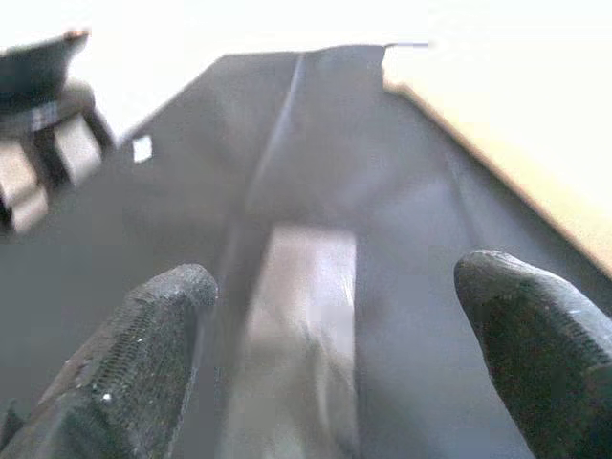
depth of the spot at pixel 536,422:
69 mm
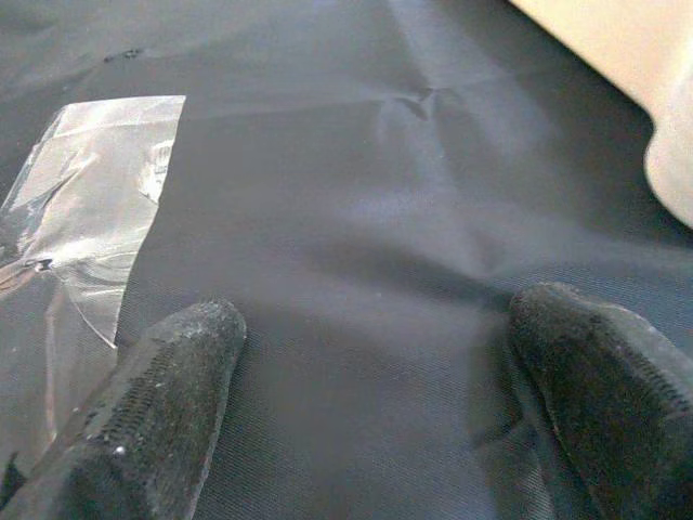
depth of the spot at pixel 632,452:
63 mm
